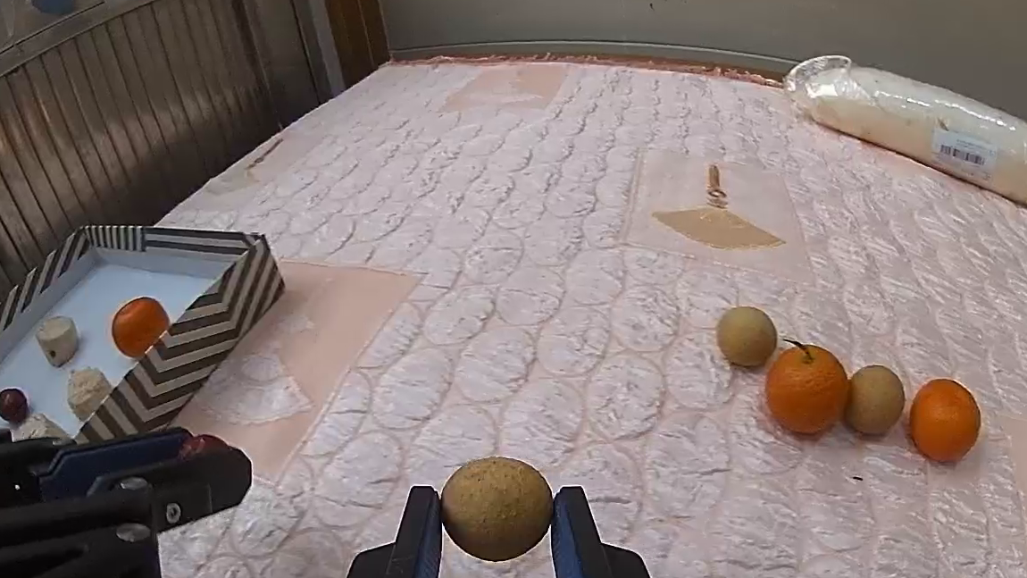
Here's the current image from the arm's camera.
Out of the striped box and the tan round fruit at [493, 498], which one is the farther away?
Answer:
It would be the striped box.
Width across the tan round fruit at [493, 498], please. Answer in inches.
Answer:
I'd estimate 0.9 in.
